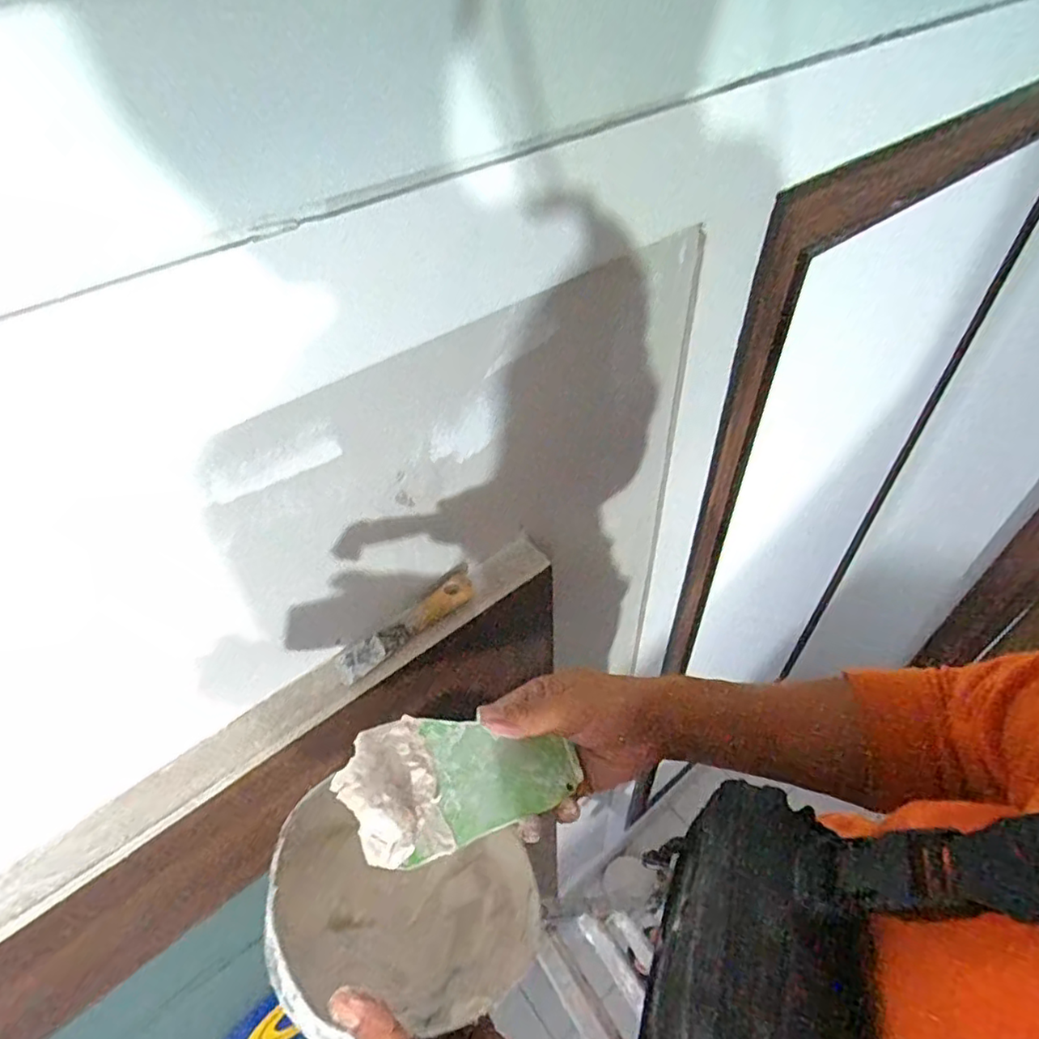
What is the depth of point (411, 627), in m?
0.605
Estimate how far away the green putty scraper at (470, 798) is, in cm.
37.1
